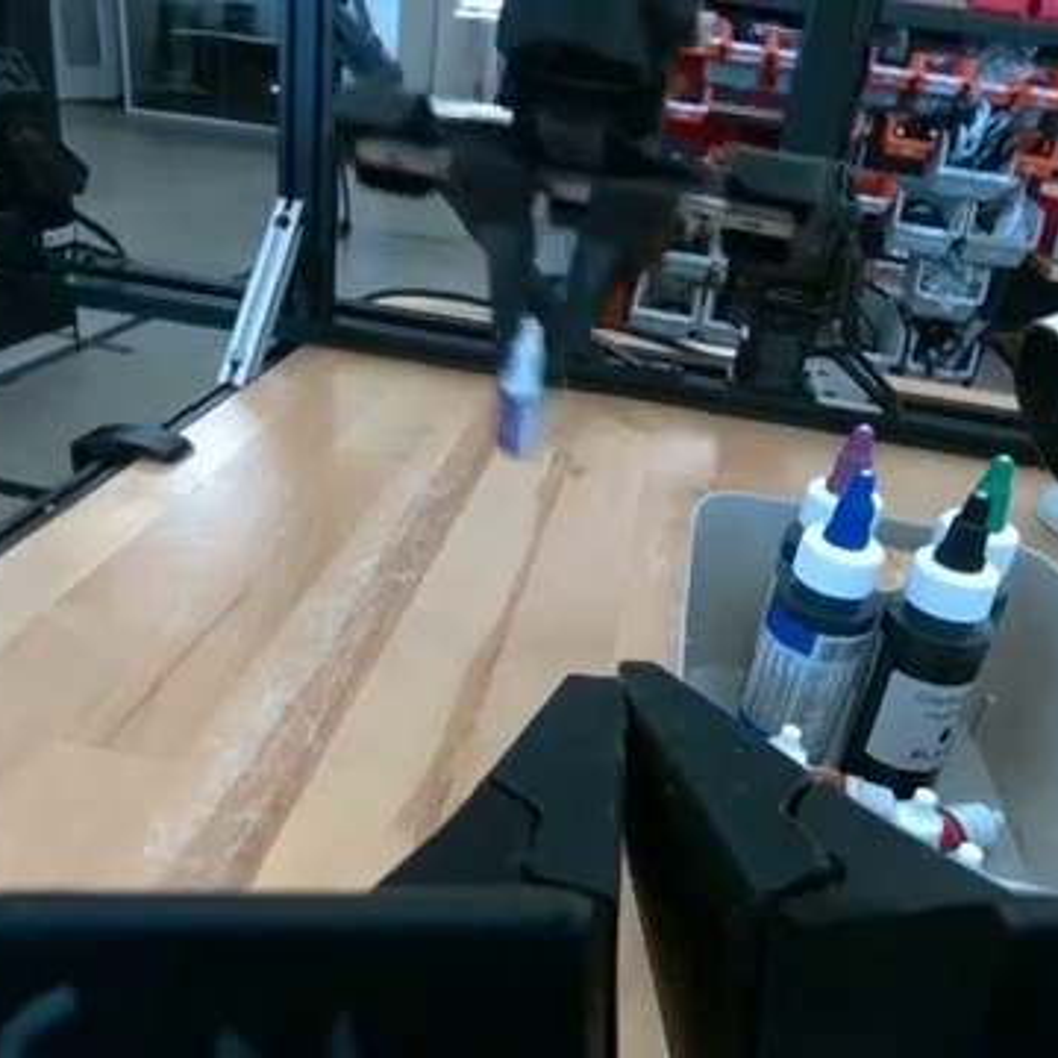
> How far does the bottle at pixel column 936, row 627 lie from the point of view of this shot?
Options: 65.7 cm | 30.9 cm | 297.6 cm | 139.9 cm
30.9 cm
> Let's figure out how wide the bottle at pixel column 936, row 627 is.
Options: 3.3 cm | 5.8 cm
3.3 cm
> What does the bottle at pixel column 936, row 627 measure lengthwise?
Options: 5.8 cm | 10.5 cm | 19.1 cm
10.5 cm
